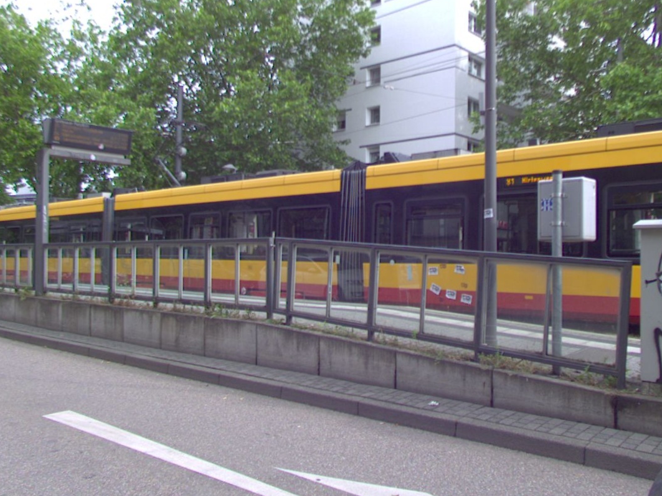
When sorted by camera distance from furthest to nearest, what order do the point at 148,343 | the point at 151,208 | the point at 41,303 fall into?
1. the point at 151,208
2. the point at 41,303
3. the point at 148,343

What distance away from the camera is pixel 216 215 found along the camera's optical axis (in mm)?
17465

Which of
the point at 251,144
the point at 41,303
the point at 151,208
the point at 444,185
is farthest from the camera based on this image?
the point at 251,144

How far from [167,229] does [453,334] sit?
1806 centimetres

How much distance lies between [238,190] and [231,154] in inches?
802

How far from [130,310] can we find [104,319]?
747mm

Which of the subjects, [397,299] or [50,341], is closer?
[50,341]

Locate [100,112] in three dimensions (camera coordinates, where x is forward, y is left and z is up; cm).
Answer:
(3488, 1278, 734)

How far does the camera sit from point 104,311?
9.52 metres

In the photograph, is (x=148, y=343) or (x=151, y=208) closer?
(x=148, y=343)

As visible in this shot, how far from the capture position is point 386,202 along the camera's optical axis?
13306 millimetres

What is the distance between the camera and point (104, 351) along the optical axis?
8.66 meters

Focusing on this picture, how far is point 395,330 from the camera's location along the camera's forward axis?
19.4 ft

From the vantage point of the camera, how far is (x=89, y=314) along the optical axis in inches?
388

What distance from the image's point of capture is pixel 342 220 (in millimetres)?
14278

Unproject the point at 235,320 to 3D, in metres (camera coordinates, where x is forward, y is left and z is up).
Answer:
(7.49, 1.14, -0.84)

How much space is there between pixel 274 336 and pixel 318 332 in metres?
0.56

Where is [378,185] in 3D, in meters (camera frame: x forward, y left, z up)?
(13.49, -1.05, 1.32)

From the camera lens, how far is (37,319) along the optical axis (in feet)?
36.4

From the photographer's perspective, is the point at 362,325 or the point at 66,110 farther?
the point at 66,110

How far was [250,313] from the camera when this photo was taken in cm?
798

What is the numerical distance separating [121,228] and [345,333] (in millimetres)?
16609

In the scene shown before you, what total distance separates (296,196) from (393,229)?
10.0 ft
